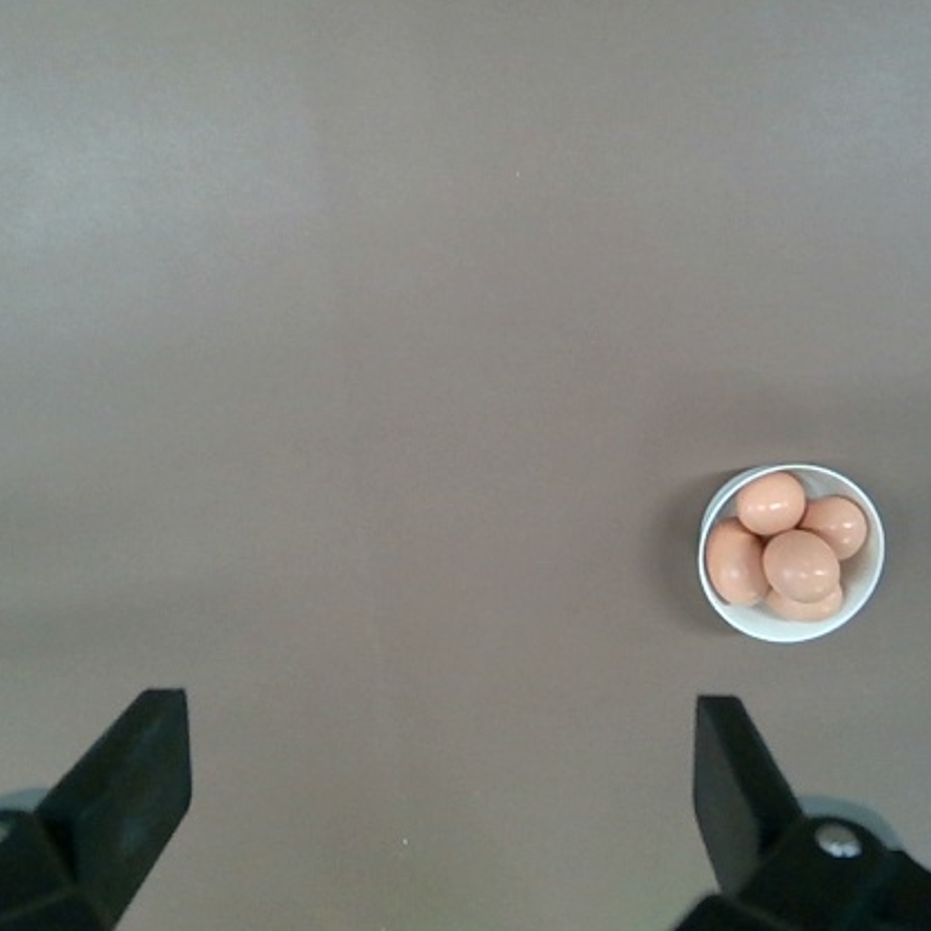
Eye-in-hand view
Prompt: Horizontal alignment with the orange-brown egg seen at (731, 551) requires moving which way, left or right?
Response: Right.

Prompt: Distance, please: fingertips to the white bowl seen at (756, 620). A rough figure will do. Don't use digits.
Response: Four hundred thirty-four millimetres.

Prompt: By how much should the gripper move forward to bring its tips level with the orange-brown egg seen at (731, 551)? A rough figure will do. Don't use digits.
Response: Three hundred seventy-four millimetres.

